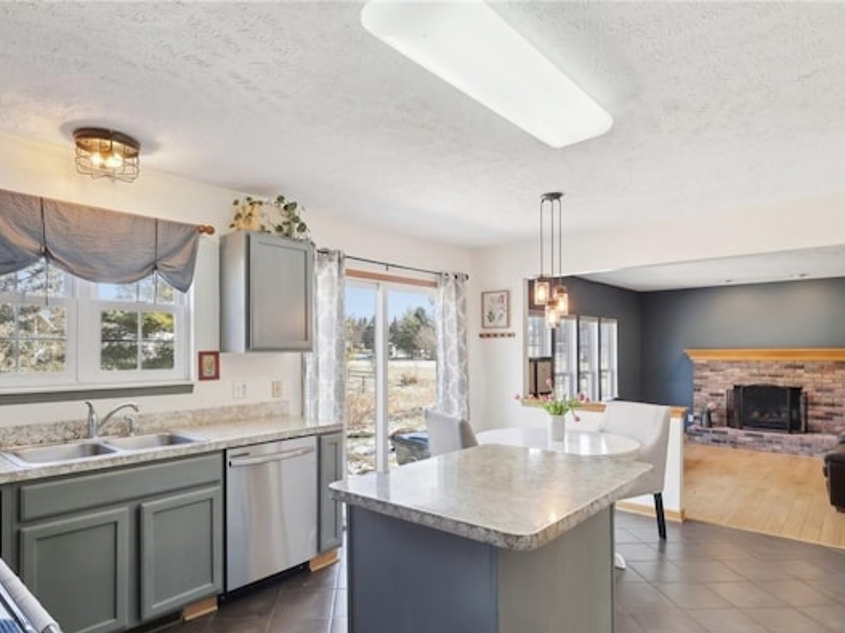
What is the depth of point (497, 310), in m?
5.316
